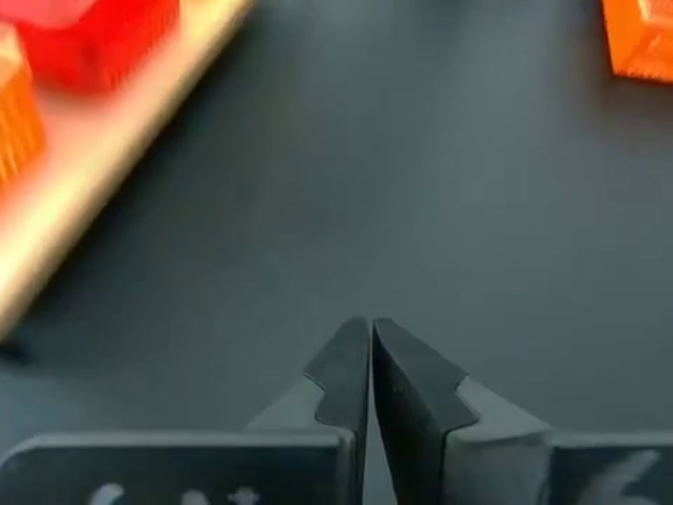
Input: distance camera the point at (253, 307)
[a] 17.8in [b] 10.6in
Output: [b] 10.6in
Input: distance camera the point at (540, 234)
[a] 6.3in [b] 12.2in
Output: [b] 12.2in
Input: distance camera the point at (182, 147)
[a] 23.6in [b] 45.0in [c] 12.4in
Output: [c] 12.4in
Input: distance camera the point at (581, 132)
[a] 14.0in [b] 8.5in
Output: [a] 14.0in
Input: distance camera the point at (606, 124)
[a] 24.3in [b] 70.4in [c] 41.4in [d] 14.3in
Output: [d] 14.3in
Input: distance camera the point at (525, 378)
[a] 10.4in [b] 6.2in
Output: [a] 10.4in
